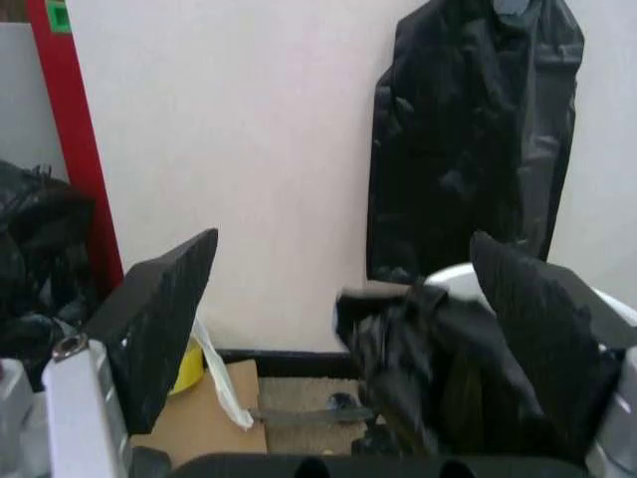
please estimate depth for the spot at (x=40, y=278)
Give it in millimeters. Estimated at 607 millimeters.
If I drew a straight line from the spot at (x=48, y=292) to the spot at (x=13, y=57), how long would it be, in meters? I get 0.363 meters.
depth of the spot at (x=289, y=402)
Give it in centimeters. 63.7 centimeters.
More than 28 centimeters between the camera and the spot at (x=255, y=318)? yes
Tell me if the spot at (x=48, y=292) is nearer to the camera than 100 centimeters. yes
